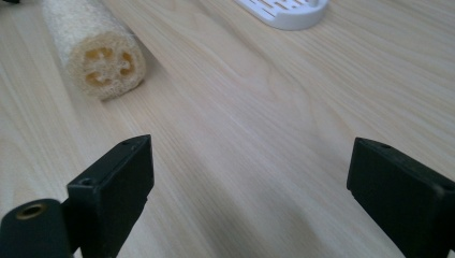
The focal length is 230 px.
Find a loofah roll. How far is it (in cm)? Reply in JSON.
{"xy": [101, 58], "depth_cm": 14.8}
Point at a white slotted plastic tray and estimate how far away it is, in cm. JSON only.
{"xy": [288, 14], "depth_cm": 20.0}
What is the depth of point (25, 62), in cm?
19.8
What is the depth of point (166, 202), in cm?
13.4
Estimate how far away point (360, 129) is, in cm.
15.6
